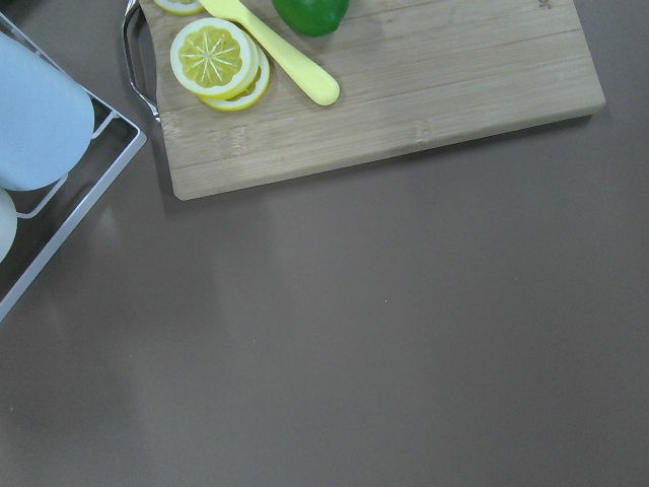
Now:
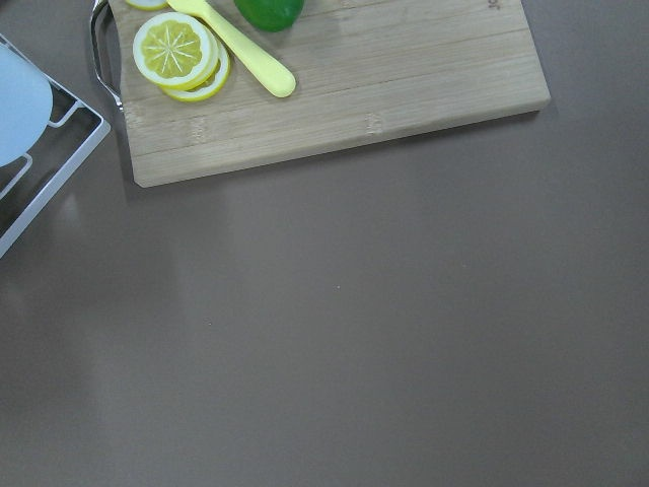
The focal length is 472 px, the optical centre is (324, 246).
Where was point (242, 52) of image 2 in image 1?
[283, 58]
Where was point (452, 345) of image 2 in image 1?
[505, 362]
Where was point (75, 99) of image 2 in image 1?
[110, 110]
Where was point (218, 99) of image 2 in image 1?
[259, 108]
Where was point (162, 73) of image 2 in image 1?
[201, 82]
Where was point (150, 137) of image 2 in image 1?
[189, 148]
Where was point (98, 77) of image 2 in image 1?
[133, 86]
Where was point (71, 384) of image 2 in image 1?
[113, 404]
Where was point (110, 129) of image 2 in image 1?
[146, 139]
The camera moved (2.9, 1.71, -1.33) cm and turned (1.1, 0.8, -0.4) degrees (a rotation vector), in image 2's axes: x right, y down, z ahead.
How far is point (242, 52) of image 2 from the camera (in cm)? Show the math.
In image 1: (283, 58)
Lens distortion: small
Without the rotation = (283, 58) rotated by (-1.1, -0.8, 0.4) degrees = (278, 68)
Shift in x = 278 − 242 = 36 px
Pixels from centre = 278 − 324 = -46 px
Depth = (focal length × move right − pixels from centre × move ahead) ÷ shift = (472 × 2.9 − (-46) × (-1.33)) ÷ 36 = (1368.8 − 61.18) ÷ 36 = 1307.62 ÷ 36 = 36.3 cm
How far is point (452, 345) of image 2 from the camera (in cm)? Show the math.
In image 1: (505, 362)
Lens distortion: small
Without the rotation = (505, 362) rotated by (-1.1, -0.8, 0.4) degrees = (498, 372)
Shift in x = 498 − 452 = 46 px
Pixels from centre = 498 − 324 = 174 px
Depth = (focal length × move right − pixels from centre × move ahead) ÷ shift = (472 × 2.9 − 174 × (-1.33)) ÷ 46 = (1368.8 − (-231.42)) ÷ 46 = 1600.22 ÷ 46 = 34.8 cm
